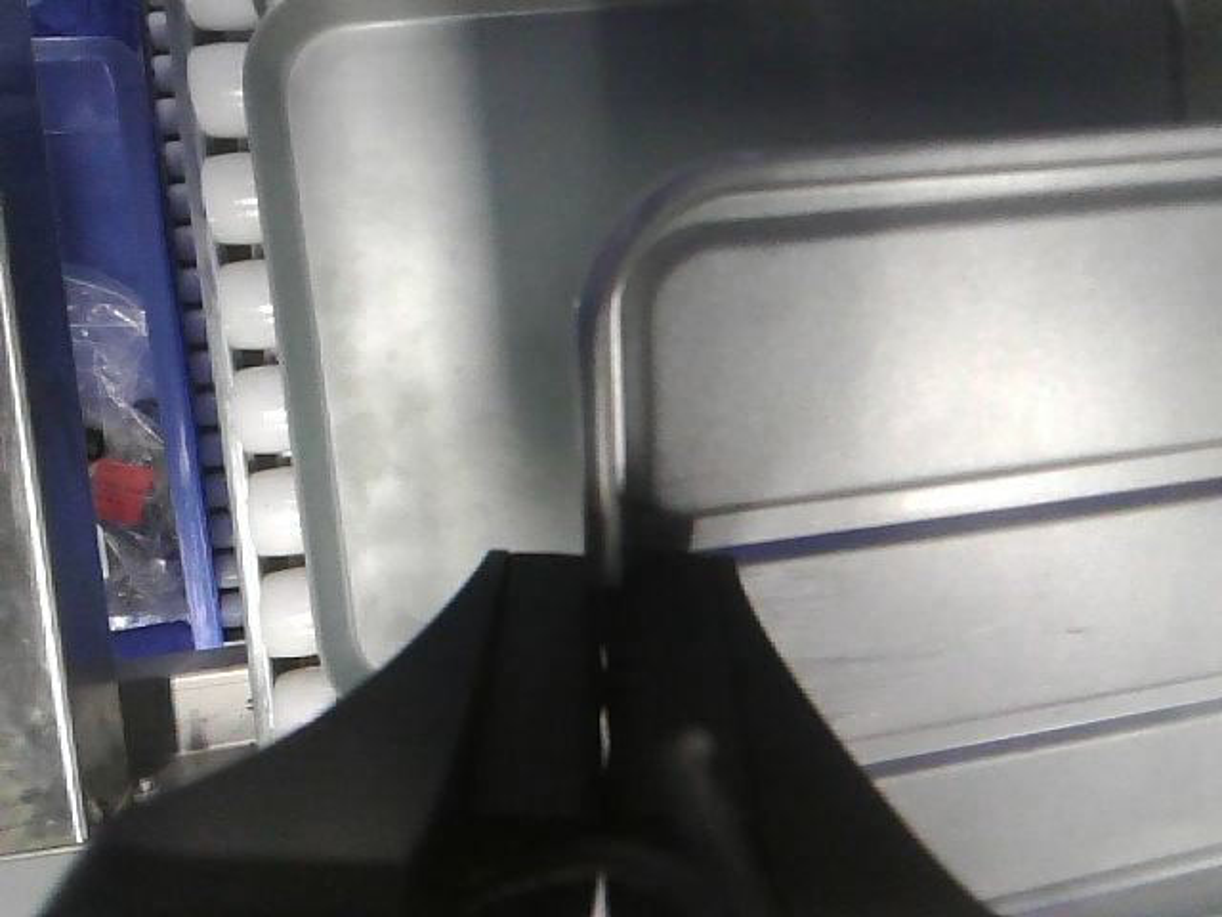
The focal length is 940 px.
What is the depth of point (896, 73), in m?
0.345
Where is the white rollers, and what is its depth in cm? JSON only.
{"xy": [239, 308], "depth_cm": 30.0}
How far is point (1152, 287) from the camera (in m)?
0.135
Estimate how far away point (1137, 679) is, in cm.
15.2
